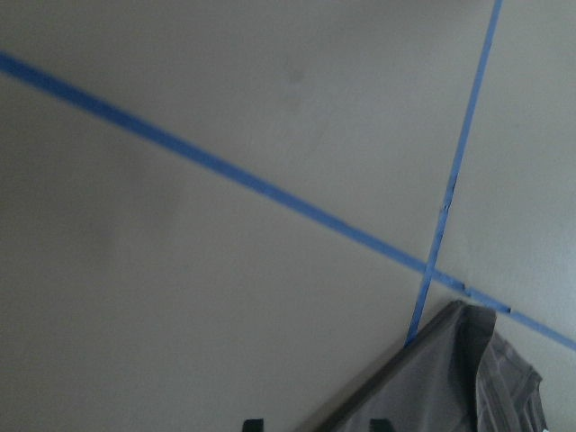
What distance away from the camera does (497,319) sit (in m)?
0.40

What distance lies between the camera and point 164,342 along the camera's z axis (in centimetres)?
24.0

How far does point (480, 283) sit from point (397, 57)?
0.22m

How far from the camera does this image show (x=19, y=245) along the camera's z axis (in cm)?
20.5

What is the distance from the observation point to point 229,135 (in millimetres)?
260

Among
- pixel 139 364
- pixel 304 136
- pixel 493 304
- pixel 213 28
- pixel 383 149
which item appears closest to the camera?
pixel 139 364

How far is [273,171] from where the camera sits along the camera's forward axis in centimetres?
27.6

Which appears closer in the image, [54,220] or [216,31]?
[54,220]

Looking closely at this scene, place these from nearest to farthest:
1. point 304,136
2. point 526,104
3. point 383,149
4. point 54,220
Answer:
point 54,220
point 304,136
point 383,149
point 526,104

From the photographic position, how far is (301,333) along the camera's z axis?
11.32 inches

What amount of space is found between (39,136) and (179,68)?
8.5 cm

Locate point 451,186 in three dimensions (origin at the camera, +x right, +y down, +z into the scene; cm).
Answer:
(14.3, -2.8, 36.8)

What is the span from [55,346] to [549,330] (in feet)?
1.51

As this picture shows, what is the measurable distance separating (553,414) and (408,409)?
0.23m

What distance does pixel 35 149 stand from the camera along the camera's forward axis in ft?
0.69

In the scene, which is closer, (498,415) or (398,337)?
(398,337)

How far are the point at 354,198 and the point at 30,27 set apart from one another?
22.1 centimetres

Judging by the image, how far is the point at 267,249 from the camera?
0.27 m

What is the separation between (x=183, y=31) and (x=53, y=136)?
0.10 metres

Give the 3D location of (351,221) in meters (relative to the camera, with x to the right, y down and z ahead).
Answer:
(0.047, 0.003, 0.311)

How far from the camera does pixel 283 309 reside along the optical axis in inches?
11.03

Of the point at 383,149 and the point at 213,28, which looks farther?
the point at 383,149

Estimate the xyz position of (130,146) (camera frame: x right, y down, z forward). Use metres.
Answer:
(-0.087, -0.040, 0.231)
